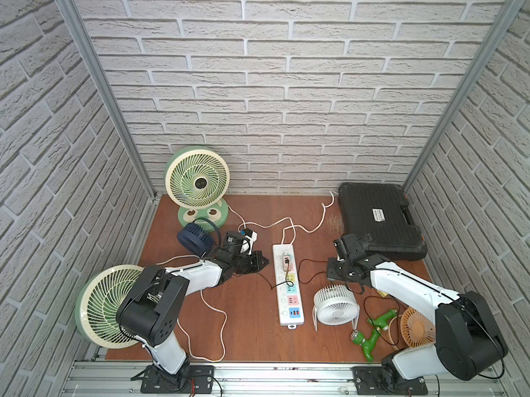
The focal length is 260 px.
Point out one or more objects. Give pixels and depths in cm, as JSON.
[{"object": "black tool case", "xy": [379, 209], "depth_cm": 107.9}, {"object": "white power cable", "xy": [205, 359], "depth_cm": 78.0}, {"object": "white small desk fan", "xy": [335, 305], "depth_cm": 77.1}, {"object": "white power strip", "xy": [290, 311], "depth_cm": 85.7}, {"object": "navy blue small fan", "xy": [194, 238], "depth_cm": 92.4}]
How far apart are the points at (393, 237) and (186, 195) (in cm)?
78.3
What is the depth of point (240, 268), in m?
0.804
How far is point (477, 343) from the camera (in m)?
0.451
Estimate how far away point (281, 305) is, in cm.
86.8
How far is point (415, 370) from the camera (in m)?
0.596
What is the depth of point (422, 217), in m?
1.122
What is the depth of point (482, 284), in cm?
80.5
